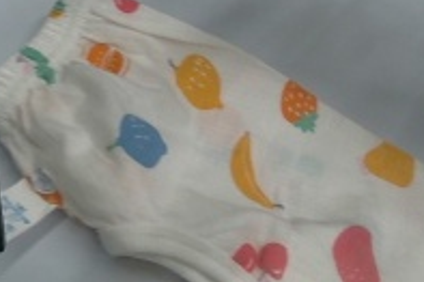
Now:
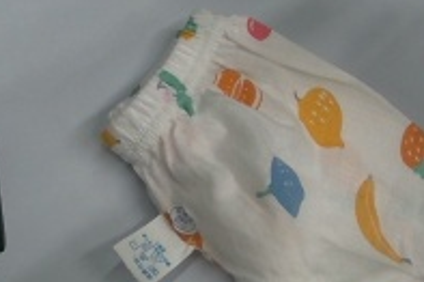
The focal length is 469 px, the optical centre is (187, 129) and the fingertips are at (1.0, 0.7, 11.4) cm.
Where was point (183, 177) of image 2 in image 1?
[40, 140]
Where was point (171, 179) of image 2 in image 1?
[32, 145]
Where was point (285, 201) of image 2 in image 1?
[135, 153]
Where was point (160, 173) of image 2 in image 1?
[21, 140]
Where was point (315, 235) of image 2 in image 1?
[177, 186]
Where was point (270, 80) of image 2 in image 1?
[142, 50]
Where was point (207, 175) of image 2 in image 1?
[59, 135]
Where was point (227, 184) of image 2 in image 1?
[80, 142]
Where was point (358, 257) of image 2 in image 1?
[223, 203]
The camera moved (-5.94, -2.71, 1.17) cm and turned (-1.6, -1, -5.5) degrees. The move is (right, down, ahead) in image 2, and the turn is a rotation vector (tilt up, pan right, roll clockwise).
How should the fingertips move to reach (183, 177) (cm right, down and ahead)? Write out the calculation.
In image 1: (40, 140)
Lens distortion: small
With the camera's turn undone = (40, 140) rotated by (1.6, 1, 5.5) degrees = (49, 113)
Shift in x = 49 - 183 = -134 px
Pixels from centre = 49 - 187 = -138 px
Depth = (focal length * move right - pixels from centre * move ahead) / shift = (469 * (-5.94) - (-138) * 1.17) / (-134) = (-2785.86 - (-161.46)) / (-134) = -2624.4 / (-134) = 19.6 cm
Right of the camera = (x - centre x) * depth / focal length = (183 - 187) * 19.6 / 469 = -0.2 cm
Down from the camera = (y - centre y) * depth / focal length = (177 - 129) * 19.6 / 469 = 2.0 cm
Offset = (right, down, depth) - fingertips = (-0.2, 2.0, 19.6) - (1.0, 0.7, 11.4) = (-1.2, 1.3, 8.2) cm
Between the fingers? no
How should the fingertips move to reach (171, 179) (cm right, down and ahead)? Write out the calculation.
In image 1: (32, 145)
Lens distortion: small
With the camera's turn undone = (32, 145) rotated by (1.6, 1, 5.5) degrees = (41, 117)
Shift in x = 41 - 171 = -130 px
Pixels from centre = 41 - 187 = -146 px
Depth = (focal length * move right - pixels from centre * move ahead) / shift = (469 * (-5.94) - (-146) * 1.17) / (-130) = (-2785.86 - (-170.82)) / (-130) = -2615.04 / (-130) = 20.1 cm
Right of the camera = (x - centre x) * depth / focal length = (171 - 187) * 20.1 / 469 = -0.7 cm
Down from the camera = (y - centre y) * depth / focal length = (179 - 129) * 20.1 / 469 = 2.1 cm
Offset = (right, down, depth) - fingertips = (-0.7, 2.1, 20.1) - (1.0, 0.7, 11.4) = (-1.7, 1.4, 8.7) cm
Between the fingers? no
